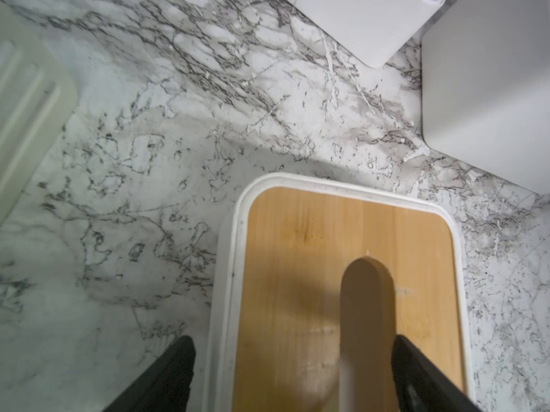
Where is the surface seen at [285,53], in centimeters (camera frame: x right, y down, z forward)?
(0.8, -10.6, 17.9)

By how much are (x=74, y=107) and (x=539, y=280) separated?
427 mm

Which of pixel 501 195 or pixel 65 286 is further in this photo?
pixel 501 195

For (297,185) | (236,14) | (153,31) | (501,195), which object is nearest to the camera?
(297,185)

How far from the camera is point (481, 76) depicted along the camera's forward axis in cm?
17.4

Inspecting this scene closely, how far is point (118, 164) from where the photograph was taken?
12.9 centimetres

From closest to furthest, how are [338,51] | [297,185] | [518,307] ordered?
1. [297,185]
2. [338,51]
3. [518,307]

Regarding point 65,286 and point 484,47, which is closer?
point 65,286

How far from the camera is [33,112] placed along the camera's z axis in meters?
0.114

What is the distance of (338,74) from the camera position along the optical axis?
19.4 centimetres

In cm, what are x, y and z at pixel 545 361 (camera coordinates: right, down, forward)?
(27.3, 14.8, 22.1)

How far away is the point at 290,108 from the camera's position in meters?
0.172

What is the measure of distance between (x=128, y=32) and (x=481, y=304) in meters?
0.330

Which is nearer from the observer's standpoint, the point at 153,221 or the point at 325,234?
the point at 325,234

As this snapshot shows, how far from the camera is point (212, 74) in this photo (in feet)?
0.512

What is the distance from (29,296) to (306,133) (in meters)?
0.168

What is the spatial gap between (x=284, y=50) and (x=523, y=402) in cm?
35.3

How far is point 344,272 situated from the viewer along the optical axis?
0.307ft

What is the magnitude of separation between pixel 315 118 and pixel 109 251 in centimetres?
15.0

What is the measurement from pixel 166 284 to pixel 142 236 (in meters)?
0.026

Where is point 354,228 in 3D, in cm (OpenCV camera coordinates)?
(3.4, 0.9, 9.9)

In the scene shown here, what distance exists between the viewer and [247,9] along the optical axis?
174 millimetres

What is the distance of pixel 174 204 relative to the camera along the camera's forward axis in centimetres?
13.5
